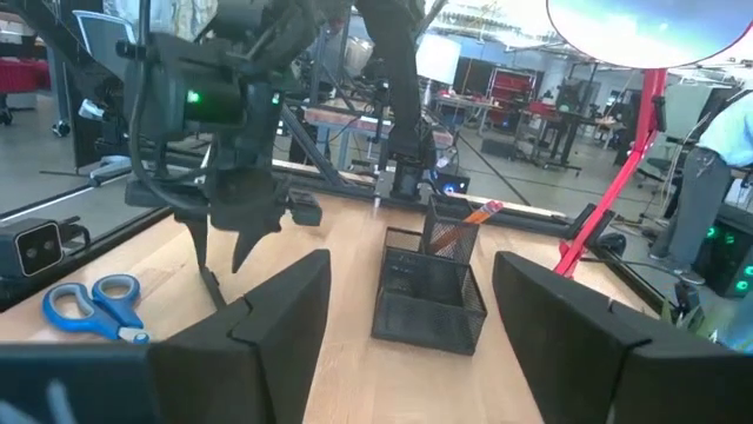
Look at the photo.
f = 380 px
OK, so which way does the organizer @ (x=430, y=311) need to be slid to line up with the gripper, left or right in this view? Left.
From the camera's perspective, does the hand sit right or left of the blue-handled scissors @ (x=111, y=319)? Right.
